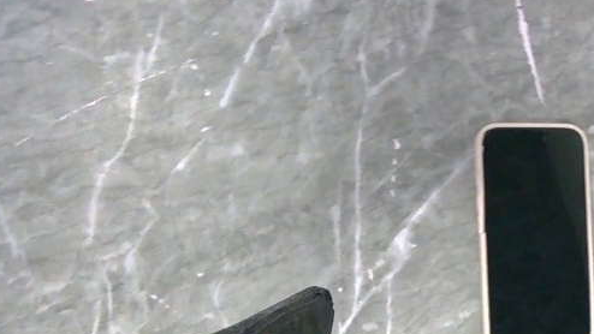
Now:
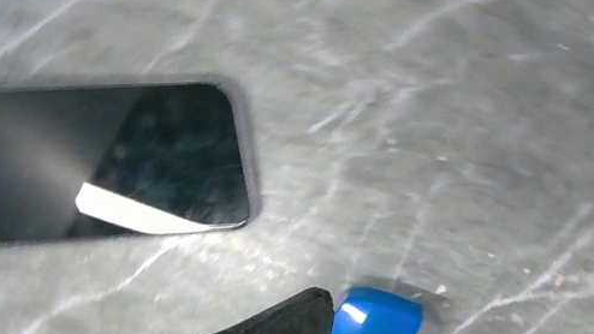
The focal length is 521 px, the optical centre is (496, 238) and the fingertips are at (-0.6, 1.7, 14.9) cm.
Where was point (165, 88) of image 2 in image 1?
out of view
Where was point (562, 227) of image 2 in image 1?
[333, 239]
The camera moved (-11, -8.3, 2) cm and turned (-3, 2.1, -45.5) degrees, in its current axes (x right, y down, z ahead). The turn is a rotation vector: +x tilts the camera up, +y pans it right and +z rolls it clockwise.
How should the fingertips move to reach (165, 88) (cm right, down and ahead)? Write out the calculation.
Match in image 1: out of view, so can't triangulate
Estimated depth ≈ 23.0 cm
Right of the camera ≈ -14.8 cm
Down from the camera ≈ -6.7 cm
From the fingertips = (right, down, depth) − fingertips = (-14.8, -6.7, 23.0) − (-0.6, 1.7, 14.9) = (-14.2, -8.4, 8.1) cm
Between the fingers? no
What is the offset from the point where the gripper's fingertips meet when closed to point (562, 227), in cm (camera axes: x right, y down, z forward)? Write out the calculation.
Match in image 1: (333, 239)
Lens distortion: small
Without the rotation = (333, 239) rotated by (3, -2.1, 45.5) degrees = (372, 88)
Parallax in x = 372 − 562 = -190 px
Pixels from centre = 372 − 496 = -124 px
Depth = (focal length × move right − pixels from centre × move ahead) / parallax = (521 × (-11) − (-124) × 2) / (-190) = (-5731 − (-248)) / (-190) = -5483 / (-190) = 28.9 cm
Right of the camera = (x − centre x) × depth / focal length = (562 − 496) × 28.9 / 521 = 3.7 cm
Down from the camera = (y − centre y) × depth / focal length = (227 − 238) × 28.9 / 521 = -0.6 cm
From the fingertips = (right, down, depth) − fingertips = (3.7, -0.6, 28.9) − (-0.6, 1.7, 14.9) = (4.3, -2.3, 14.0) cm
Between the fingers? no
